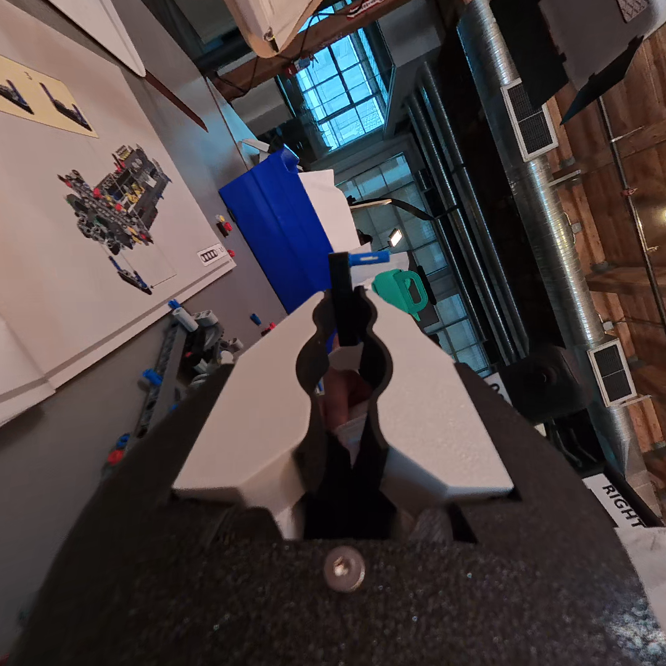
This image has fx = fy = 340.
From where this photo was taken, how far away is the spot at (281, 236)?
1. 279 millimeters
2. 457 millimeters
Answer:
2
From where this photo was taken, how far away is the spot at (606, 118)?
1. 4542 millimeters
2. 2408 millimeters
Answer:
2
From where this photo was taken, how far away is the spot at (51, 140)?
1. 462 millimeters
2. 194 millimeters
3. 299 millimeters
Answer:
2
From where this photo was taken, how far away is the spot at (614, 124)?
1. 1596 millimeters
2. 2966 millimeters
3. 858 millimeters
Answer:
2
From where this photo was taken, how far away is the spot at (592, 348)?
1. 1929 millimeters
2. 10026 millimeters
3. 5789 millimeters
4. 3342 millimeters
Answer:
4
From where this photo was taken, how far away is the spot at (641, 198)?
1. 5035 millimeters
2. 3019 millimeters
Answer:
2
